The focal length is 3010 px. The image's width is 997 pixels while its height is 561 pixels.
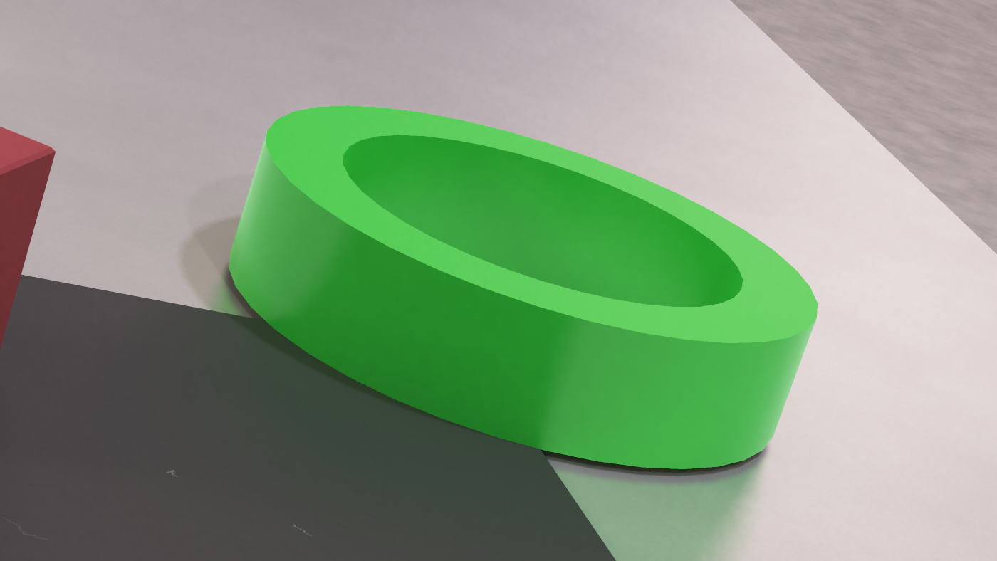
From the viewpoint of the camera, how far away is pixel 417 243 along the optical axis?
50.7cm

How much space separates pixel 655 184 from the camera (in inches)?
23.26

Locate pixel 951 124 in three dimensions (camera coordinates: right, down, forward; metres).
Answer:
(0.584, -0.201, 3.887)

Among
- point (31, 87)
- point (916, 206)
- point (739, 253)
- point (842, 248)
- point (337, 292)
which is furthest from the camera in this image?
point (916, 206)

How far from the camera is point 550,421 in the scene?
0.502m

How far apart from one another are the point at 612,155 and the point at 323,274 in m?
0.205

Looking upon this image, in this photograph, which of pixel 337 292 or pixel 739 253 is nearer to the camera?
pixel 337 292

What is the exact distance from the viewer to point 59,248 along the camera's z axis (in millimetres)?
527

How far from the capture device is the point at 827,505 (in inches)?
20.72

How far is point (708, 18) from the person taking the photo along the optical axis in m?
0.888

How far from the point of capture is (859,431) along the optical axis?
1.870 ft

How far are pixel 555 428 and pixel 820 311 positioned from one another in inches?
5.83

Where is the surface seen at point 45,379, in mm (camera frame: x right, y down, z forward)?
(-70, 15, 465)

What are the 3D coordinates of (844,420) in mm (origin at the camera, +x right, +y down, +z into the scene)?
(66, 27, 573)

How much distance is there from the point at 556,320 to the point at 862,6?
403.8 centimetres

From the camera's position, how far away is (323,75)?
0.691 meters

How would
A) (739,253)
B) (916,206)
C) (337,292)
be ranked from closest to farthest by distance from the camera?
(337,292)
(739,253)
(916,206)

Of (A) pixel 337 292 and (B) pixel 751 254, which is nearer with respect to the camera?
(A) pixel 337 292

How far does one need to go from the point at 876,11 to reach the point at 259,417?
405.9cm

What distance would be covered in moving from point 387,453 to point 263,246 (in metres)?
0.059

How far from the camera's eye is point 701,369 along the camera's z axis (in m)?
0.508

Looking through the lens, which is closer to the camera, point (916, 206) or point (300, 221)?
point (300, 221)
